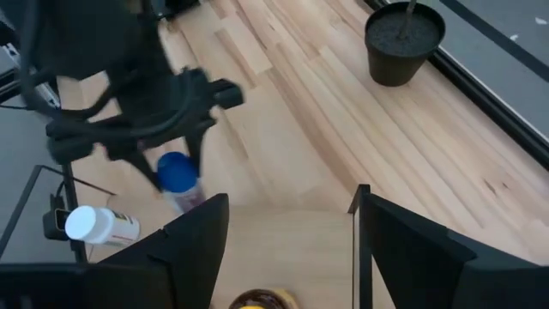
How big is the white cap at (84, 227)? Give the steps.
Real size ≈ 4.3 cm
Endpoints: (82, 240), (88, 206)
Size in pixels = √((88 − 82)² + (240 − 206)²) = 35 px
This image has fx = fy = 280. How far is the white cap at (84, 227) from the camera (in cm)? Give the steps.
Distance = focal length × real size ÷ size in pixels = 280 × 4.3 ÷ 35 = 34.4 cm
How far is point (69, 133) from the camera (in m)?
0.233
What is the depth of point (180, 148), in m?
0.540
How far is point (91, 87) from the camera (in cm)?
65.7
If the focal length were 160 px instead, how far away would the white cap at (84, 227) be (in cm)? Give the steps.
Distance = focal length × real size ÷ size in pixels = 160 × 4.3 ÷ 35 = 19.7 cm
